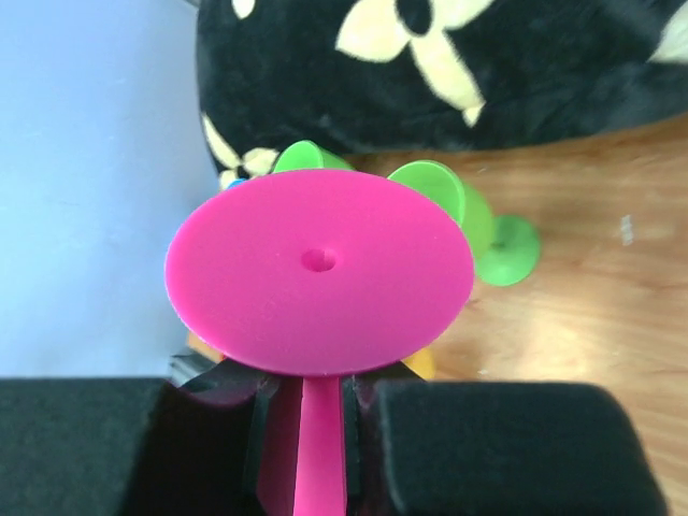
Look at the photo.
Query: Find the depth of pixel x=453, y=88.
Result: Depth: 310 mm.
Query: Where along the depth axis is pixel x=189, y=77, counting from the camera?
Result: Depth: 846 mm.
Query: checking depth order, pixel x=361, y=341 or pixel x=380, y=109 nearer the camera?
Result: Should be pixel x=361, y=341.
Query: Along the viewing direction, how far away is pixel x=429, y=137?
Result: I'd estimate 362 mm.
Query: What's the depth to pixel x=455, y=106?
Result: Roughly 330 mm from the viewpoint.
